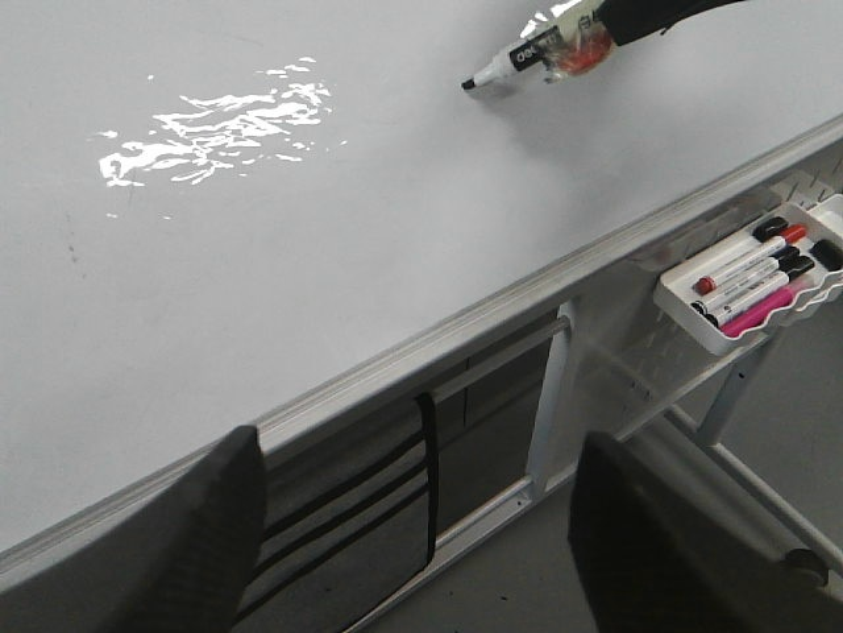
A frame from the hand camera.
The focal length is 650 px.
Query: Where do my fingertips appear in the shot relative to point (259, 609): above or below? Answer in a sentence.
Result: In the shot, the fingertips are above point (259, 609).
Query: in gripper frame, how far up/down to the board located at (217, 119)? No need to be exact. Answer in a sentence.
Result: For the arm to point straight at the board located at (217, 119), its up/down shift in gripper coordinates is 4 cm up.
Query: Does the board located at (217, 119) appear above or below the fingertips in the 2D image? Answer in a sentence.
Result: In the 2D image, the board located at (217, 119) is above the fingertips.
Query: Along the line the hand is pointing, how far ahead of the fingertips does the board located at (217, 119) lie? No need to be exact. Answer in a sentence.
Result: The along-axis distance from the fingertips to the board located at (217, 119) works out to 21 cm.
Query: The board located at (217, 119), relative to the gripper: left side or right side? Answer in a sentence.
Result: Compared with the jaws, the board located at (217, 119) is off to the left.
